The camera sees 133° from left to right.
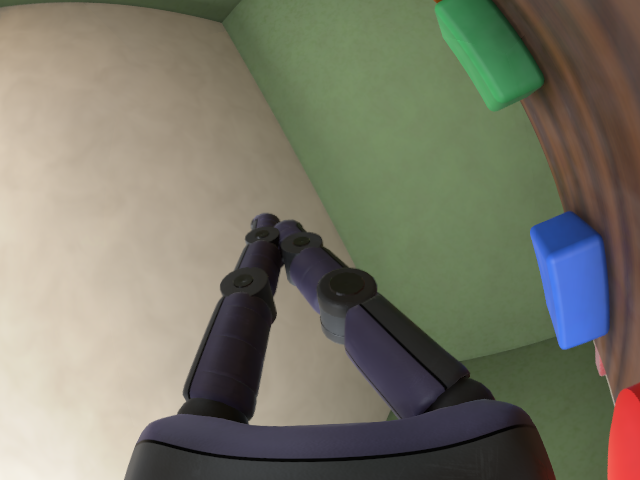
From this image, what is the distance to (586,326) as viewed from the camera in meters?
0.159

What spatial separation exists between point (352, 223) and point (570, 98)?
3.200 meters

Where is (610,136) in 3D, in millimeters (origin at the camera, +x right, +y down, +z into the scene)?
(161, -57, 83)

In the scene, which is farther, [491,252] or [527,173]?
[491,252]

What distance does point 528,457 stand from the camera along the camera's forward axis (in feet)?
0.081

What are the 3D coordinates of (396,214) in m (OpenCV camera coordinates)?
(0.854, -0.285, 2.985)

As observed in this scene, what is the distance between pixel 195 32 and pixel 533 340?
5841 mm

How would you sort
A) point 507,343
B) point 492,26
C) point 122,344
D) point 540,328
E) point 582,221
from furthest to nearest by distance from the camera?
point 507,343, point 540,328, point 122,344, point 582,221, point 492,26

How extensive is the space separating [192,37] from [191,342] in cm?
347.2

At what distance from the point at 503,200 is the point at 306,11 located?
3138 mm

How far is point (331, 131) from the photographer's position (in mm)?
3017

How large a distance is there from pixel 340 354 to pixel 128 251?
2.199 m

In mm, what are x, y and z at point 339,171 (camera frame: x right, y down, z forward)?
(228, -801, 3149)

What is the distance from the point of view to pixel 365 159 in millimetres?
2942

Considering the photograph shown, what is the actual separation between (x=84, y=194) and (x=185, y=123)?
1.187 metres

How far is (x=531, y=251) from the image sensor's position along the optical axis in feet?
7.597

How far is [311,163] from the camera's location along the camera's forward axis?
3.293m

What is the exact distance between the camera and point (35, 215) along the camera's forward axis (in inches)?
40.54

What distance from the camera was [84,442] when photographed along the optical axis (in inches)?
32.38

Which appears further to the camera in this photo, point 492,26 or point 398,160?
point 398,160

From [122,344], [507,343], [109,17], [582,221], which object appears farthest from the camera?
[507,343]

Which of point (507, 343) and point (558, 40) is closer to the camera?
point (558, 40)

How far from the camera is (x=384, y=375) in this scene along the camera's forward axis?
6.0 centimetres
